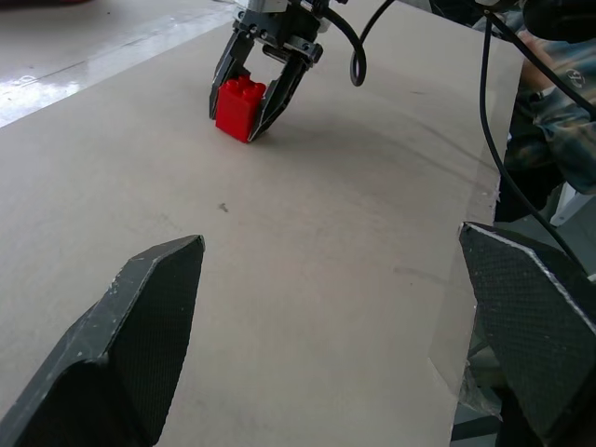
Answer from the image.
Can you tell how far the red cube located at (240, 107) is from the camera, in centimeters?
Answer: 28.4 centimeters
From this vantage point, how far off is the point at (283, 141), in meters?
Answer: 0.309 meters
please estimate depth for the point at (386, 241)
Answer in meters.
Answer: 0.254 meters
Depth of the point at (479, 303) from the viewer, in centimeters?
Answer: 9.1 centimeters
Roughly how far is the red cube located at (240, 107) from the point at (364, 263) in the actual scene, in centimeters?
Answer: 15.3 centimeters
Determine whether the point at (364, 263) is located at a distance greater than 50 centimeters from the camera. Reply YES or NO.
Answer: NO
